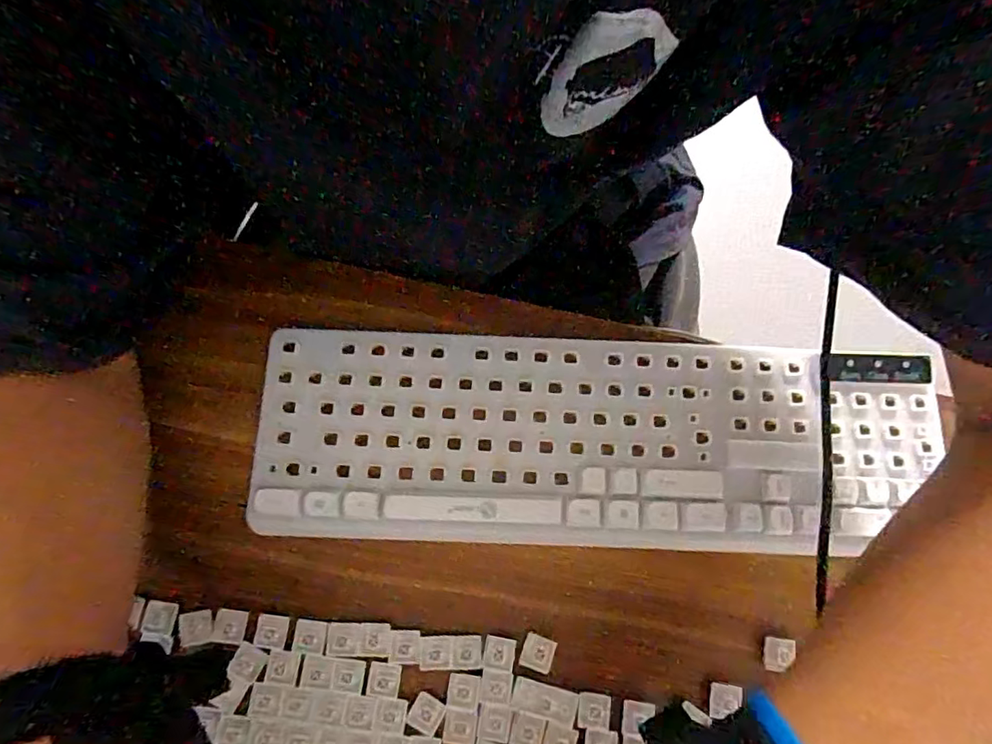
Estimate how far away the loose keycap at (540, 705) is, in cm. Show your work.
Opposite edges: (512, 692), (576, 711)
Real size ≈ 3.8 cm
Size in pixels = √((576 - 512)² + (711 - 692)²) = 67 px
Focal length ≈ 530 px
Depth = focal length × real size / size in pixels = 530 × 3.8 / 67 = 30.1 cm
